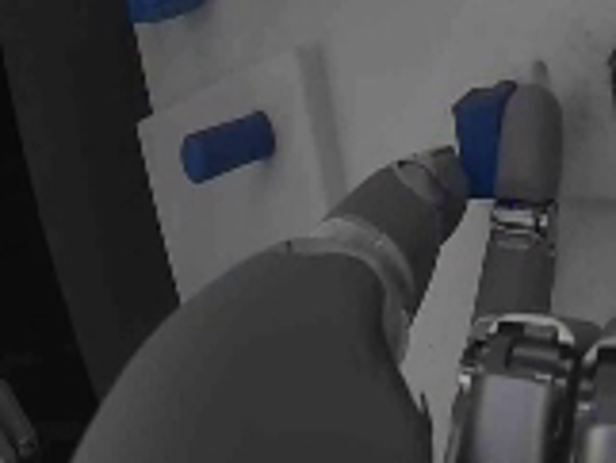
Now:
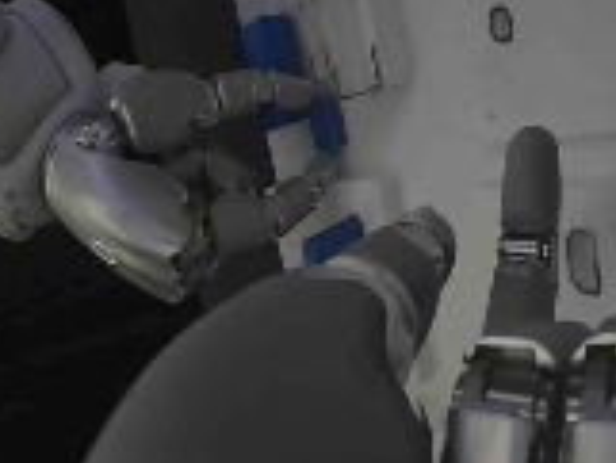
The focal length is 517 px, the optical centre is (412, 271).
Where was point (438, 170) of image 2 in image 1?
[395, 12]
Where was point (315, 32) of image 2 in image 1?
out of view
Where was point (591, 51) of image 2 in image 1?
out of view
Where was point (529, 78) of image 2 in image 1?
out of view
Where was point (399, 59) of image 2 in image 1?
out of view
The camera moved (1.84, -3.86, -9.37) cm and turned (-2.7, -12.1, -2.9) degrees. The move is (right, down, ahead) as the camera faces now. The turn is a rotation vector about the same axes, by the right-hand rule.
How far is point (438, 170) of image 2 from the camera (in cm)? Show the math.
Same point in image 1: (395, 12)
Lens distortion: too large to triangulate
Depth by eye ≈ 25.7 cm
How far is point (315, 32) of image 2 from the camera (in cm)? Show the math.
Same point in image 1: out of view, so can't triangulate
Depth by eye ≈ 27.9 cm
